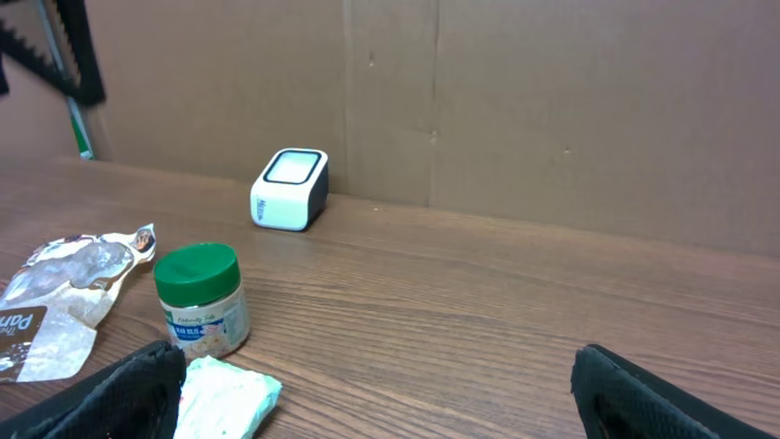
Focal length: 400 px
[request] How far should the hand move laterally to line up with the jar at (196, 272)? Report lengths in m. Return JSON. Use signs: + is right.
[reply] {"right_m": -0.155}
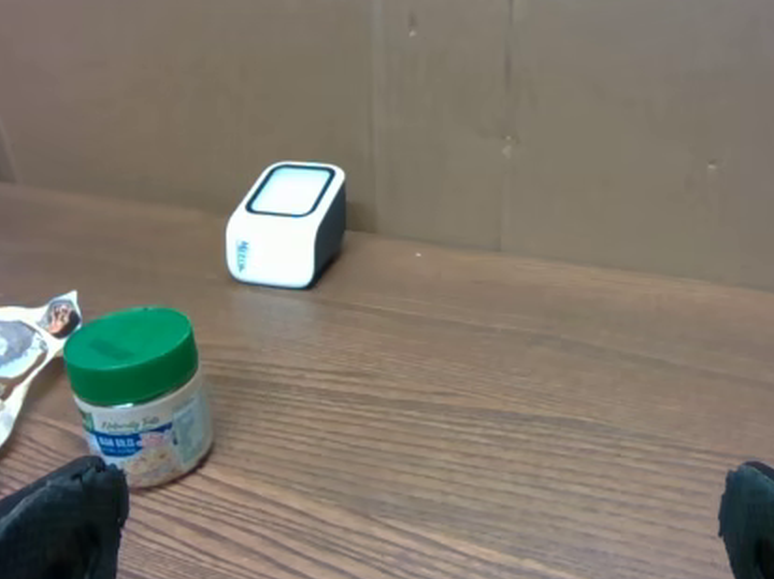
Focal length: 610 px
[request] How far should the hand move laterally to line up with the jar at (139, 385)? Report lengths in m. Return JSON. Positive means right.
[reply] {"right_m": -0.154}
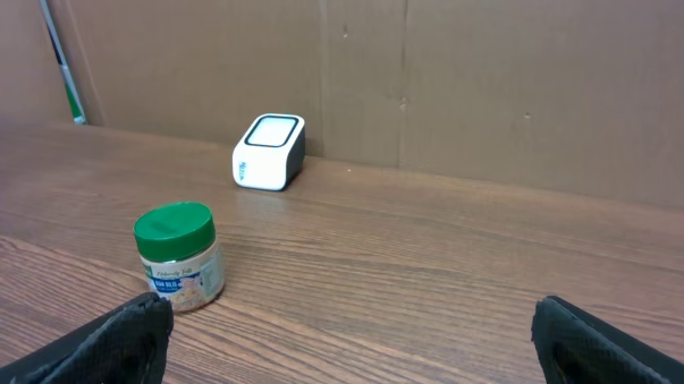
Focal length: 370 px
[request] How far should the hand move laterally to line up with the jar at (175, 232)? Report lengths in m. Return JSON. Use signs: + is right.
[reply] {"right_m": -0.159}
